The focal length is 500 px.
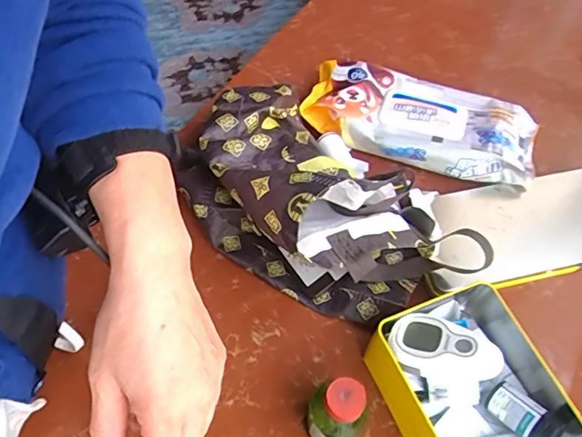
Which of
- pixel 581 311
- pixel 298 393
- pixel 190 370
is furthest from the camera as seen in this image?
pixel 581 311

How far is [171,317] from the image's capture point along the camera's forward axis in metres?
0.303

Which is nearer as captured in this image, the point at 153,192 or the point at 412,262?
the point at 153,192

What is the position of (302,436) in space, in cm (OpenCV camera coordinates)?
(1.0, 19.4, 44.4)

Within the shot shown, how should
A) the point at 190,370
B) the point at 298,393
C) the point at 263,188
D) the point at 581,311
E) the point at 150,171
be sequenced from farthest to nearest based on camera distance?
the point at 581,311
the point at 298,393
the point at 263,188
the point at 150,171
the point at 190,370

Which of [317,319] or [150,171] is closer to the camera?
[150,171]

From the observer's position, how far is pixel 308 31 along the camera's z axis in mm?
743

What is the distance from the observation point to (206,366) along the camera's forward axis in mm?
311

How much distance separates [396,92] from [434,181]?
12.1cm

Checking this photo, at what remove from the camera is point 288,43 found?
0.743 m

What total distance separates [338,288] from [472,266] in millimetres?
132

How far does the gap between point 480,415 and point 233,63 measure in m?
1.095

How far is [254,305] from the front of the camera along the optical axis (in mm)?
509

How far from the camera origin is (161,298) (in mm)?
303

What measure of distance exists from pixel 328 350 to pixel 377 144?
248 mm

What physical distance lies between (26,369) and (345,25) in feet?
2.133

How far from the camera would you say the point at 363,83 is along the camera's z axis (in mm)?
620

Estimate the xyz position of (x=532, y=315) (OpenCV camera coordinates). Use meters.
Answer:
(0.248, 0.100, 0.515)

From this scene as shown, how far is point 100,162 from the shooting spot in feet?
1.030

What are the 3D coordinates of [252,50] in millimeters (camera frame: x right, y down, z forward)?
(-101, -445, 1323)

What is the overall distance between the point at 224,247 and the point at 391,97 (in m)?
0.281

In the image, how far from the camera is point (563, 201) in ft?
1.858

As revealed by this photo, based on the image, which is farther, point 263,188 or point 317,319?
point 317,319
